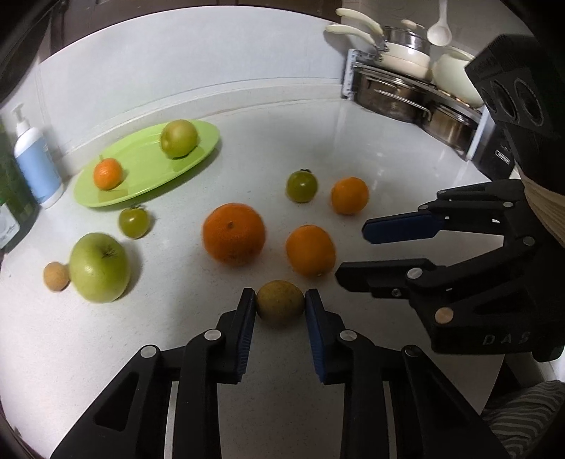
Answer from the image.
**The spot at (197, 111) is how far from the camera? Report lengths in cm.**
35.0 centimeters

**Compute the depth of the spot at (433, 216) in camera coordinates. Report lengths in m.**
0.109 meters

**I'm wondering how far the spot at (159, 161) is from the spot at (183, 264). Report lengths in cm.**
17.5 centimeters

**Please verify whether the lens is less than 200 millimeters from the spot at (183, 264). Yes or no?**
Yes

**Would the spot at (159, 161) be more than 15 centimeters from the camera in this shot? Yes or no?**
Yes

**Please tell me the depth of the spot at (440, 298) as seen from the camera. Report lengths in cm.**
6.3 centimeters

